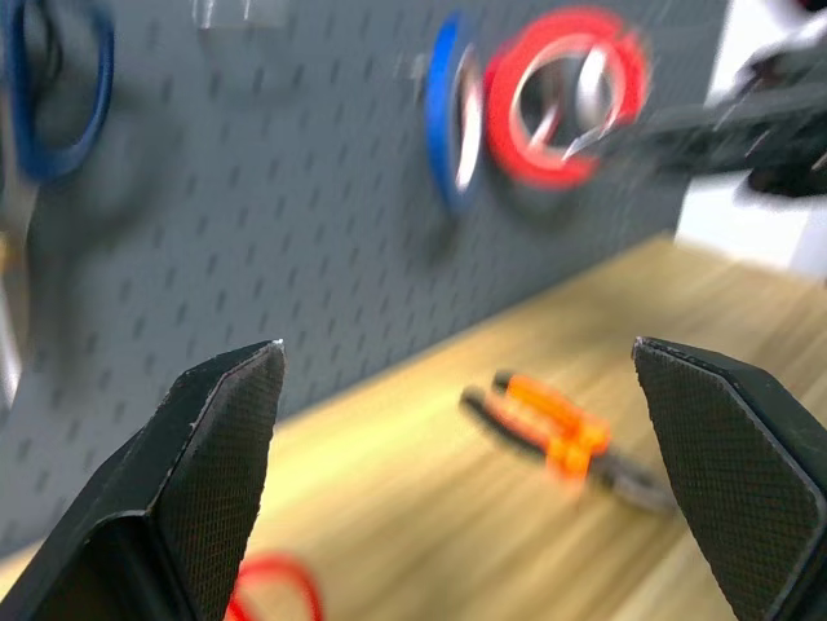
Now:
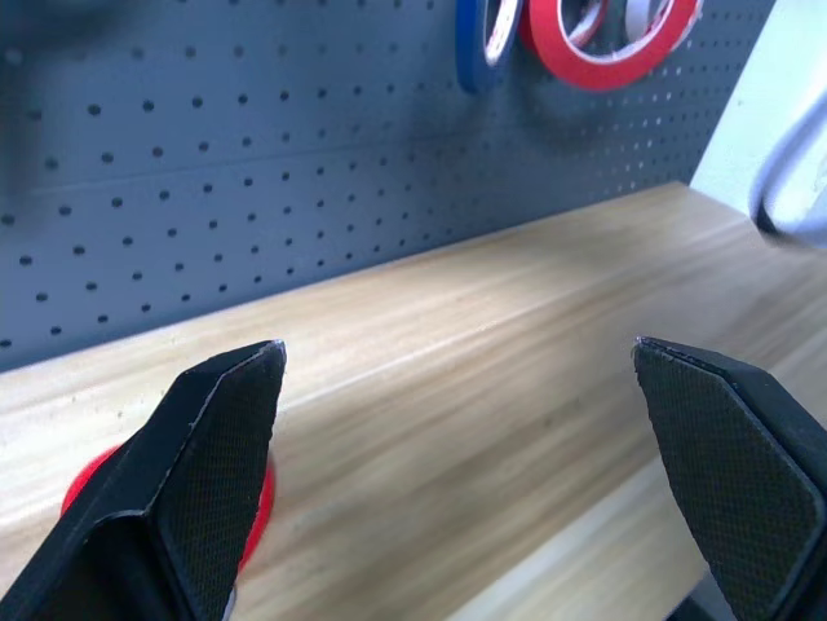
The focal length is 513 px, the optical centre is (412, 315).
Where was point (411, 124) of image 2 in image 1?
[404, 238]
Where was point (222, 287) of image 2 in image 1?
hidden
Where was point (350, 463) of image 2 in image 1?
[394, 579]
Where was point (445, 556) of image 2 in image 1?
out of view
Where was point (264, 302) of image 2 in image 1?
[291, 423]
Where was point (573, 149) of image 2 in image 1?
[557, 226]
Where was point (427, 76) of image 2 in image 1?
[412, 196]
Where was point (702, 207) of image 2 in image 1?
[691, 256]
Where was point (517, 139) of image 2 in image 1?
[504, 229]
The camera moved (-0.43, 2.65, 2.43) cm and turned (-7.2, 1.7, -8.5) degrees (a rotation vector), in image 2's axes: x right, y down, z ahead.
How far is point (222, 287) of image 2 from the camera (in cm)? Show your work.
Same point in image 1: hidden, so can't triangulate
Depth ≈ 36.2 cm
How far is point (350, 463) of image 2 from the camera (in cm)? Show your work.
Same point in image 1: (394, 579)
Lens distortion: small
Corrected for the turn = (394, 579) rotated by (7.2, -1.7, 8.5) degrees = (348, 497)
Parallax in y = 497 - 463 = 34 px
Pixels from centre = 497 - 315 = 182 px
Depth = (focal length · move down - pixels from centre · move ahead) / parallax = (513 · 2.65 - 182 · 2.43) / 34 = (1359.45 - 442.26) / 34 = 917.19 / 34 = 27.0 cm
